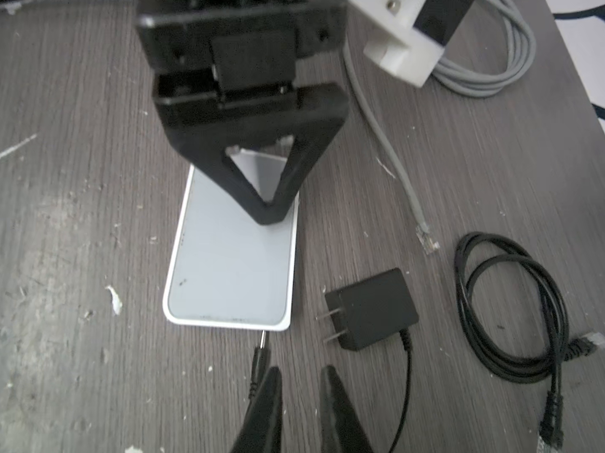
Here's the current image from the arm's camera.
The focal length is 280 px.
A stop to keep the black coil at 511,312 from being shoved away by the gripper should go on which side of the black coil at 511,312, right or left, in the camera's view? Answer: right
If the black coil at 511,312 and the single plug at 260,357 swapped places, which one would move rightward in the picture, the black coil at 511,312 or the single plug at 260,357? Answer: the single plug
